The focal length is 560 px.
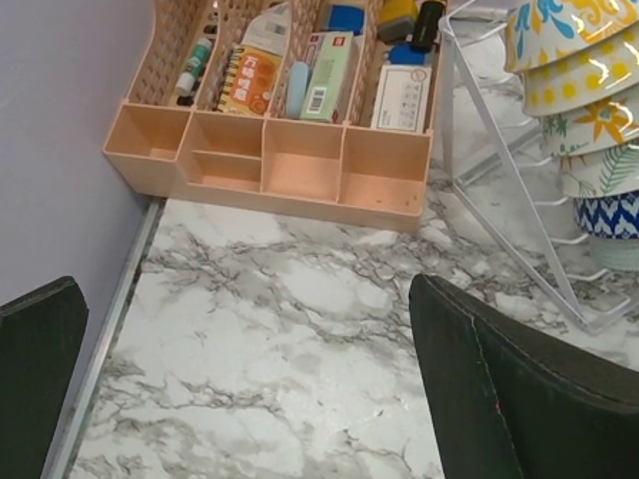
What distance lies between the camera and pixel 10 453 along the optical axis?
0.106 metres

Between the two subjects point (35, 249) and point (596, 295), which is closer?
point (35, 249)

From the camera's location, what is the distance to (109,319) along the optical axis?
0.596 m

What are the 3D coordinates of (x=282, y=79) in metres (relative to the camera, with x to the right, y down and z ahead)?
(-0.040, -0.171, 0.592)

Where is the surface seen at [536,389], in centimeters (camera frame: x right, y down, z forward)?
(3.0, 2.1, 8.1)

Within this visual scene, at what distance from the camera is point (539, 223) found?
0.492m

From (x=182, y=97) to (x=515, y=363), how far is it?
2.127 feet

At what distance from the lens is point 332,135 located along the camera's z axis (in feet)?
1.837

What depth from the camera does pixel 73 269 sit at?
542 millimetres

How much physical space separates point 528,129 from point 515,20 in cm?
22.9

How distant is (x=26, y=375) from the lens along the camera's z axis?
0.367ft

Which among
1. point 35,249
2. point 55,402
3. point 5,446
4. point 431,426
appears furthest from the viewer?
point 431,426

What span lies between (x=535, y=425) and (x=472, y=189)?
54.3 centimetres

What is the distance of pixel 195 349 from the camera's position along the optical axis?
561mm

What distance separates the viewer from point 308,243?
596 mm

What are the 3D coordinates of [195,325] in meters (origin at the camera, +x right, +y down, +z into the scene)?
(-0.128, 0.088, 0.571)

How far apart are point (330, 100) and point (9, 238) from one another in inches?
13.04

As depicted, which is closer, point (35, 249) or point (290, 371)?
point (35, 249)

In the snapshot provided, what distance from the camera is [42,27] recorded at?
44.2 cm

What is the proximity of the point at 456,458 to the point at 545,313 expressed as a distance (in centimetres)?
46.6

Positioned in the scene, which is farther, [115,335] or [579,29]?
[115,335]

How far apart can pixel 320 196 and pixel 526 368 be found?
508 mm

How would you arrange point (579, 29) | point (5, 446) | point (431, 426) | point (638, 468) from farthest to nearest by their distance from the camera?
point (431, 426), point (579, 29), point (5, 446), point (638, 468)
